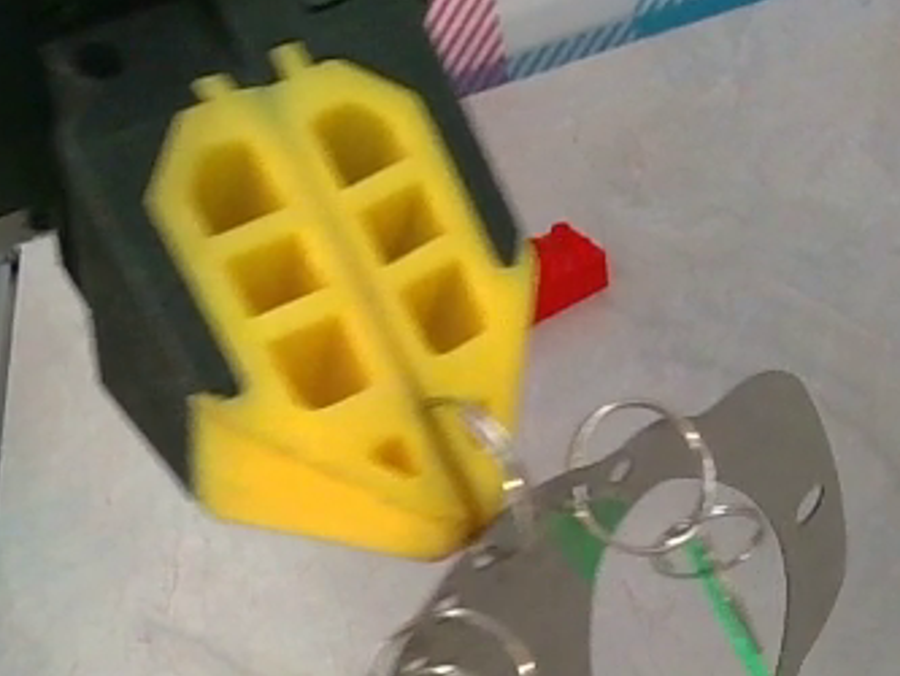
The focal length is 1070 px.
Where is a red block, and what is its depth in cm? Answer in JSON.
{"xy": [571, 263], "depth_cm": 47.1}
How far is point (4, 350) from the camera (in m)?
0.573
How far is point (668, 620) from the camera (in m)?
0.358
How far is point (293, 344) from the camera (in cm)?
13.1
